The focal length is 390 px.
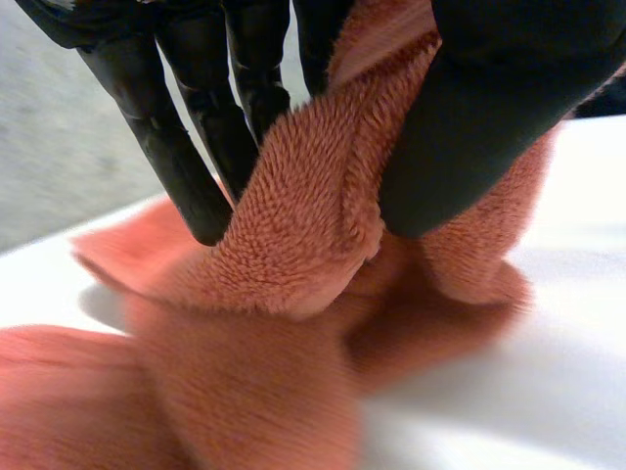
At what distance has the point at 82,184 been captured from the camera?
1.882 ft

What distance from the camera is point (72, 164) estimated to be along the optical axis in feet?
1.840

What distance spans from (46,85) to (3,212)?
0.606ft

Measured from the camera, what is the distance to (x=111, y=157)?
1.987ft

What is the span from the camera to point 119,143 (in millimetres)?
614

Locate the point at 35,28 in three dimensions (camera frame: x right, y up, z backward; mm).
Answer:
(-375, 282, -514)

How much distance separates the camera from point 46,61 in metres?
0.526

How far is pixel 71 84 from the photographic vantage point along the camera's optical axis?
21.74 inches

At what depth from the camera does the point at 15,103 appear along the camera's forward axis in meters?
0.502

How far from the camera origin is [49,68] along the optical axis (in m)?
0.529

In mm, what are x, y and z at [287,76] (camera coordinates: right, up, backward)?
(-65, 392, -931)

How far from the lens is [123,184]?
0.623 meters

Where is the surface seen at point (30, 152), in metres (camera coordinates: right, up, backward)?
(-0.387, 0.117, -0.520)
